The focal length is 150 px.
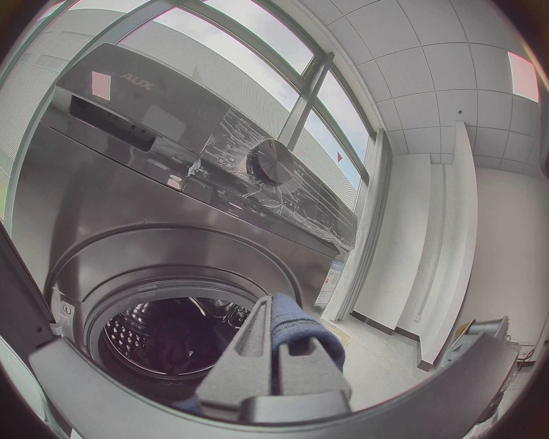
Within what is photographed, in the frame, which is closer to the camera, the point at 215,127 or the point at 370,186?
the point at 215,127

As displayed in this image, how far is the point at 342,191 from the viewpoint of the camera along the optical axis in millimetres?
1736

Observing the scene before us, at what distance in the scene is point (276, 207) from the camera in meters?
0.20

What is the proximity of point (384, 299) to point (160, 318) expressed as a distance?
99.41 inches

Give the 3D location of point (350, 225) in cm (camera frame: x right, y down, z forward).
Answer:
(18.0, 1.5, 33.7)

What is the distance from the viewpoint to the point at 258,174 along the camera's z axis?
17.6 cm

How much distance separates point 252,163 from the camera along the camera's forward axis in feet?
0.56

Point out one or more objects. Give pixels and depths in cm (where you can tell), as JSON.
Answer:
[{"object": "blue garment", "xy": [300, 324]}, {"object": "drum", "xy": [165, 339], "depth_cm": 27.0}]

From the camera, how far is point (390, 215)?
2.07m

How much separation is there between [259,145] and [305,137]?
1.26m

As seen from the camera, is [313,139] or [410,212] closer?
[313,139]

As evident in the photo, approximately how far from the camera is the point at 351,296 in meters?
1.72

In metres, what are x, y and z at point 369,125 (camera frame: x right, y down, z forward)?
(1.521, -1.479, 1.939)

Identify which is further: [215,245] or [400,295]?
[400,295]

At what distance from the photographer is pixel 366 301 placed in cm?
190.3

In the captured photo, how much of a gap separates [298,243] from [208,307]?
1.487 feet

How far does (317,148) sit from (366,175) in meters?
1.11

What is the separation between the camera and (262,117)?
1.00 m
